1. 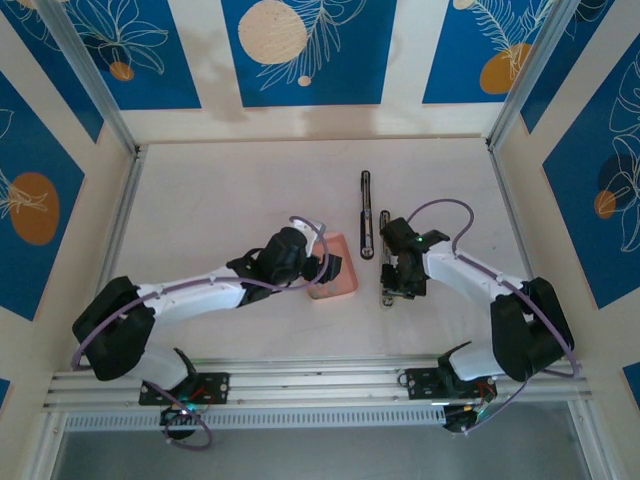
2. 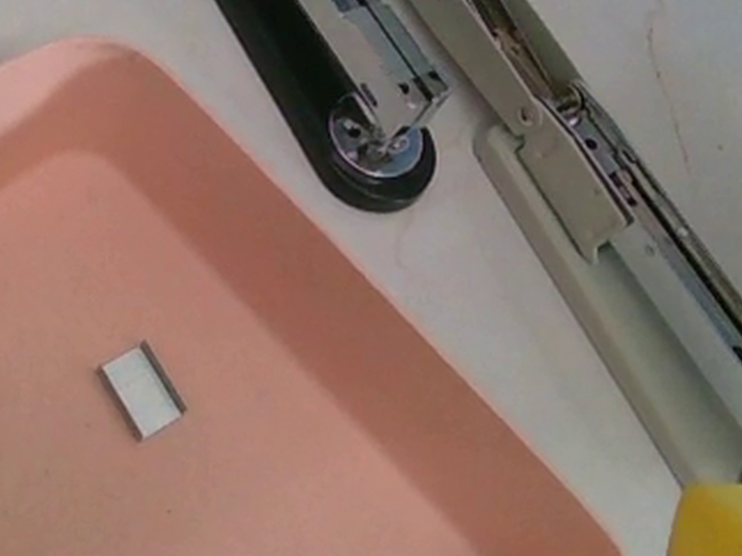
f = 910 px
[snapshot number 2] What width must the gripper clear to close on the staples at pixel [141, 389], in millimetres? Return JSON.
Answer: {"answer_mm": 13}
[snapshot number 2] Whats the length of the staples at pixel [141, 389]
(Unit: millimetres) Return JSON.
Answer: {"answer_mm": 20}
